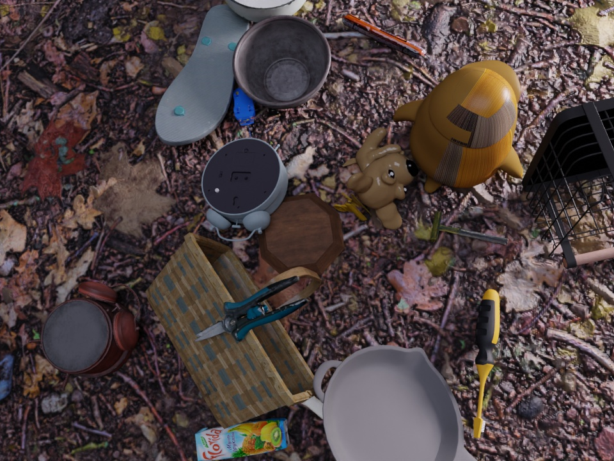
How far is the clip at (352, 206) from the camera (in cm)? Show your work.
Opposite edges: (333, 205), (367, 220)
True size across the line of sight ≈ 5.4 cm
Apparent size = √((367 − 333)² + (220 − 205)²) = 37 px
Focal length ≈ 590 px
Depth = focal length × true size / apparent size = 590 × 5.4 / 37 = 86.1 cm
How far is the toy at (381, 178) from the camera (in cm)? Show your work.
Opposite edges: (344, 164), (401, 225)
True size across the line of sight ≈ 11.9 cm
Apparent size = √((401 − 344)² + (225 − 164)²) = 83 px
Depth = focal length × true size / apparent size = 590 × 11.9 / 83 = 84.6 cm
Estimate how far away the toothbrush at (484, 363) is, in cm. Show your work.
Opposite edges: (487, 289), (482, 432)
True size across the line of sight ≈ 19.0 cm
Apparent size = √((487 − 482)² + (432 − 289)²) = 143 px
Depth = focal length × true size / apparent size = 590 × 19.0 / 143 = 78.4 cm
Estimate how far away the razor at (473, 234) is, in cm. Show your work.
Opposite edges: (430, 232), (506, 239)
True size across the line of sight ≈ 10.8 cm
Apparent size = √((506 − 430)² + (239 − 232)²) = 76 px
Depth = focal length × true size / apparent size = 590 × 10.8 / 76 = 83.8 cm
